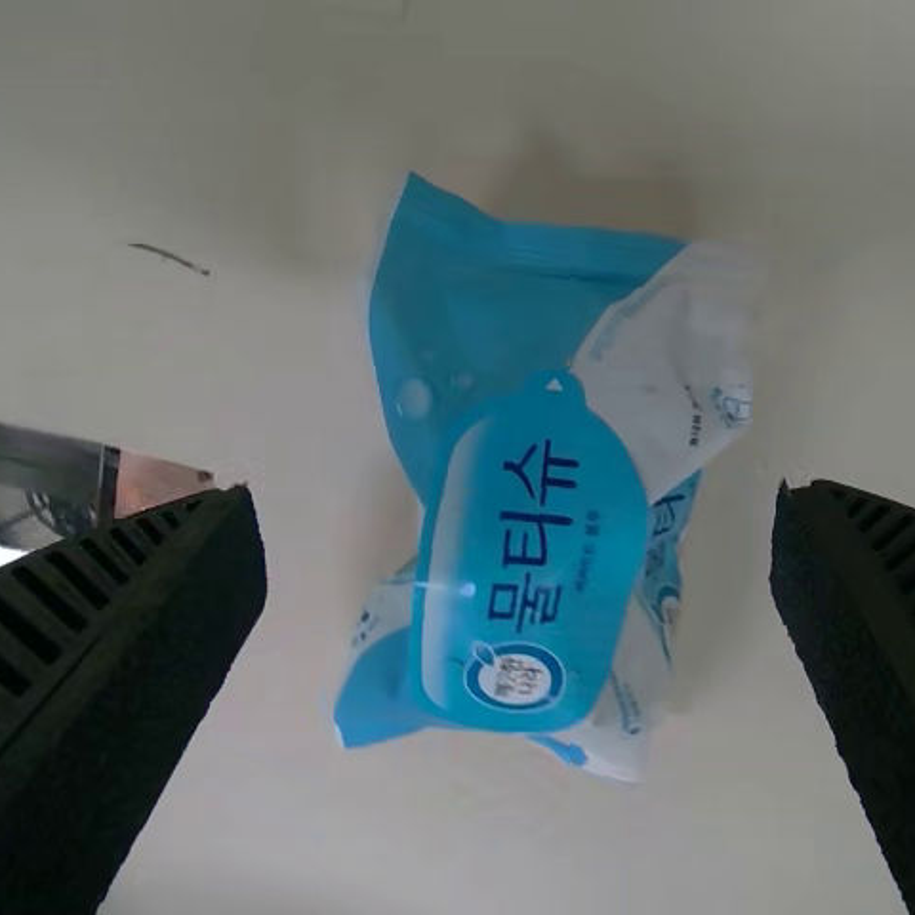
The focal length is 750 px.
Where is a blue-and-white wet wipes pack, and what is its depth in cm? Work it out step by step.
Pixel: (563, 370)
Edges: (514, 732), (576, 226)
Span in the image = sqrt((576 - 514)^2 + (732 - 226)^2) = 510 px
Physical span ≈ 11.0 cm
Depth = focal length * physical span / span in the image = 750 * 11.0 / 510 = 16.2 cm
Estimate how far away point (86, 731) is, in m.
0.070
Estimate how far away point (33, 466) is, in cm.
20.9
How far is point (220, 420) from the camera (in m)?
0.205
